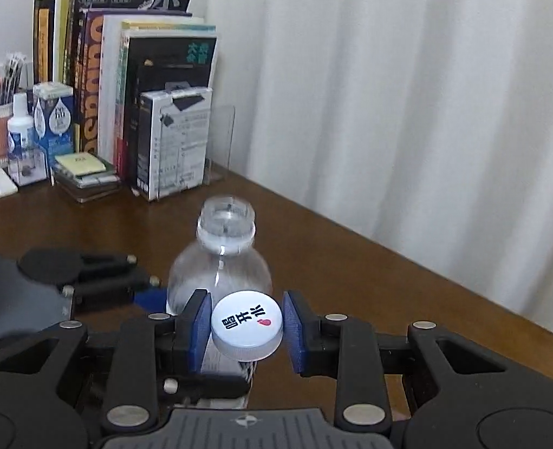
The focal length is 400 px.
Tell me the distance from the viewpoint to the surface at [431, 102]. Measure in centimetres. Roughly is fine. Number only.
49
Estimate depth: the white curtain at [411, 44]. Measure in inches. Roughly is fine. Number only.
19
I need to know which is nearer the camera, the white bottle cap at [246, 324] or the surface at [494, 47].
white bottle cap at [246, 324]
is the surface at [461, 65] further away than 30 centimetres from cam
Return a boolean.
True
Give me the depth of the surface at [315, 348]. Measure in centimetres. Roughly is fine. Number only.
10
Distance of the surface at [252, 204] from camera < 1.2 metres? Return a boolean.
True
